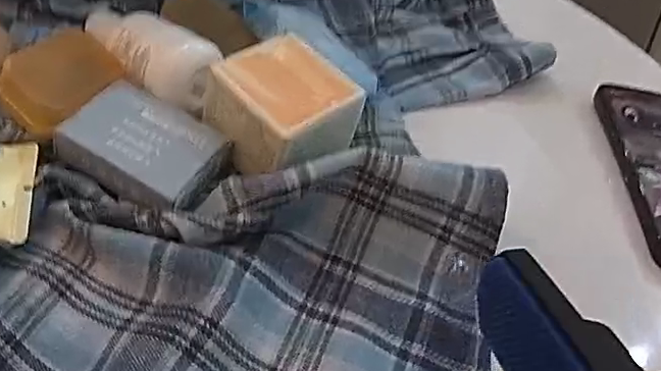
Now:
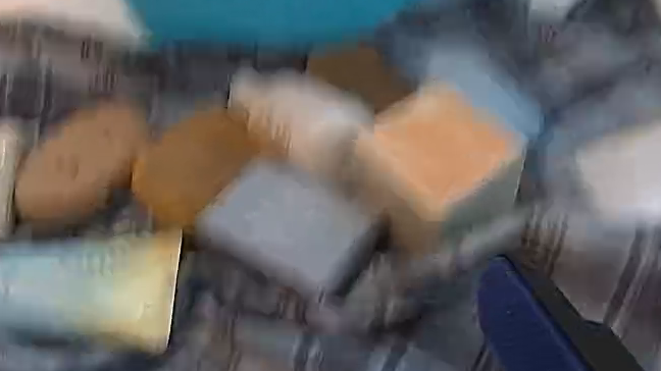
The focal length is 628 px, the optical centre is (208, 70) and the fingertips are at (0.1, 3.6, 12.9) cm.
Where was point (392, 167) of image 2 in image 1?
[242, 100]
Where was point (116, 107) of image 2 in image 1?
out of view
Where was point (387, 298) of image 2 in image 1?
[236, 213]
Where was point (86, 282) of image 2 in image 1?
out of view
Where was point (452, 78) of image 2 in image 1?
[298, 35]
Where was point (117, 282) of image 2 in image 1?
out of view
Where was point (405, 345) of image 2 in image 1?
[251, 256]
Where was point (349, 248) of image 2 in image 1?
[198, 169]
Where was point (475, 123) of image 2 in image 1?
[319, 73]
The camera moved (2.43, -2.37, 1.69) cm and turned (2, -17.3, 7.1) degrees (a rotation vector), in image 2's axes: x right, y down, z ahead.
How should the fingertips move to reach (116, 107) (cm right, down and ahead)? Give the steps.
Match in image 1: out of view, so can't triangulate
Estimated depth ≈ 33.0 cm
Right of the camera = (x - centre x) × depth / focal length = (116 - 208) × 33.0 / 628 = -4.8 cm
Down from the camera = (y - centre y) × depth / focal length = (107 - 70) × 33.0 / 628 = 1.9 cm
Offset = (right, down, depth) - fingertips = (-4.8, 1.9, 33.0) - (0.1, 3.6, 12.9) = (-4.9, -1.7, 20.1) cm
Between the fingers? no
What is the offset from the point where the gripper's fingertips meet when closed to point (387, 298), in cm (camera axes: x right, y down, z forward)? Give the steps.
Match in image 1: (236, 213)
Lens distortion: too large to triangulate
Estimated depth ≈ 20.3 cm
Right of the camera ≈ 6.2 cm
Down from the camera ≈ 7.9 cm
Offset = (right, down, depth) - fingertips = (6.2, 7.9, 20.3) - (0.1, 3.6, 12.9) = (6.1, 4.3, 7.4) cm
Between the fingers? no
